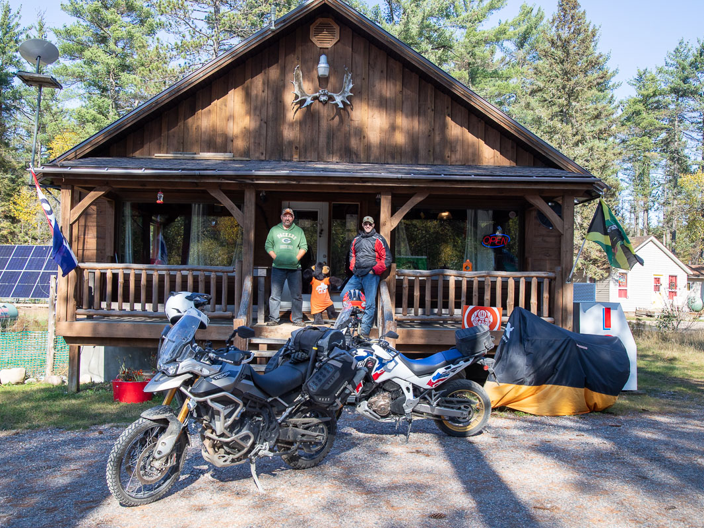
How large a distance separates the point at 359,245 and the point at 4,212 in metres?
35.9

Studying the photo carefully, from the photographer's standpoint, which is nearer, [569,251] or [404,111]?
[569,251]

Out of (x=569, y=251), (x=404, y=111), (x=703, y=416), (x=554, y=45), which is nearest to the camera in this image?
(x=703, y=416)

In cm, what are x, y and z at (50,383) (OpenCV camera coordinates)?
(-524, 208, 982)

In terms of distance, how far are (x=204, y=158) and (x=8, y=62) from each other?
123 ft

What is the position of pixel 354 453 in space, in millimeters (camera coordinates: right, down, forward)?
(24, 1798, 5420)

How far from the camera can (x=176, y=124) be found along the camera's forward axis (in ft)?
34.7

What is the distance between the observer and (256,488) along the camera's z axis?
4.49 m

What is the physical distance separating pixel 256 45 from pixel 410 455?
26.5 feet

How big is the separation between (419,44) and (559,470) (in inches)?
1165

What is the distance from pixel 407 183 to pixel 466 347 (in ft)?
12.6

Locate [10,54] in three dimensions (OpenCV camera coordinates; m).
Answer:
(-23.59, -14.46, 38.92)

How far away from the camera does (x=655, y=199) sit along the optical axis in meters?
54.6

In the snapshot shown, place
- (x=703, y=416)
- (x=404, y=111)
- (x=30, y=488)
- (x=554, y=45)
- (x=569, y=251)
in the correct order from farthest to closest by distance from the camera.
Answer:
(x=554, y=45), (x=404, y=111), (x=569, y=251), (x=703, y=416), (x=30, y=488)

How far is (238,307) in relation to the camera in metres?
8.42

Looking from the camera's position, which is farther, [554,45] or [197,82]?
[554,45]

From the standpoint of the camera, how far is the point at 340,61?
1085cm

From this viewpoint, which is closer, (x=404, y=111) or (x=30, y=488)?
(x=30, y=488)

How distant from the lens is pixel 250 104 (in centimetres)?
1072

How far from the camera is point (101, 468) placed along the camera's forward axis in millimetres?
5007

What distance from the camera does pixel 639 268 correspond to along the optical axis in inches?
1603

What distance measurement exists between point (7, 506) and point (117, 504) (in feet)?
2.62

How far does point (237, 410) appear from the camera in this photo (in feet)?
14.0
